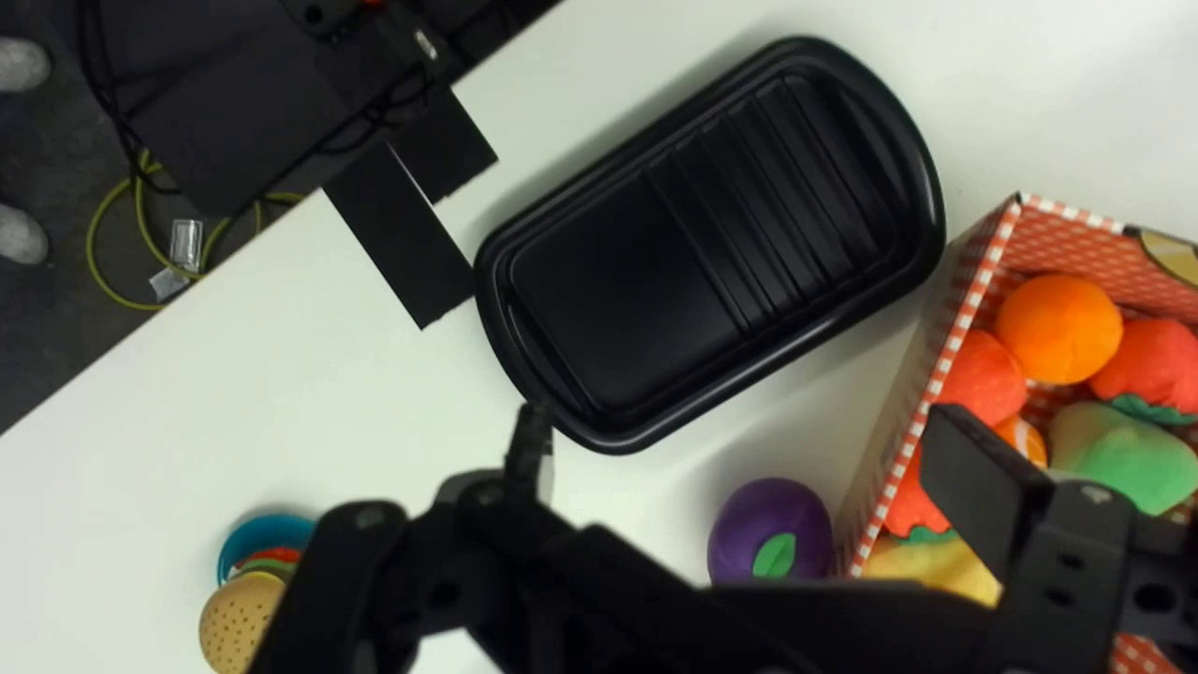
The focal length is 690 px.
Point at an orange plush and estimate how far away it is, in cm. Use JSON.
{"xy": [1059, 328], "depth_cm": 34.2}
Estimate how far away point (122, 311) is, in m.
1.513
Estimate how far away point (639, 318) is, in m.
0.421
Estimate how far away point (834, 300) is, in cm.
39.8
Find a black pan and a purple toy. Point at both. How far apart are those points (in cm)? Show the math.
Black pan: pixel (647, 242), depth ≈ 41.1 cm
Purple toy: pixel (772, 530), depth ≈ 37.4 cm
Gap across the image ≈ 17.5 cm
Depth gap = 41.1 - 37.4 = 3.7 cm
Straight-line distance = √(gap across the image² + depth gap²) = √(17.5² + 3.7²) = 17.9 cm
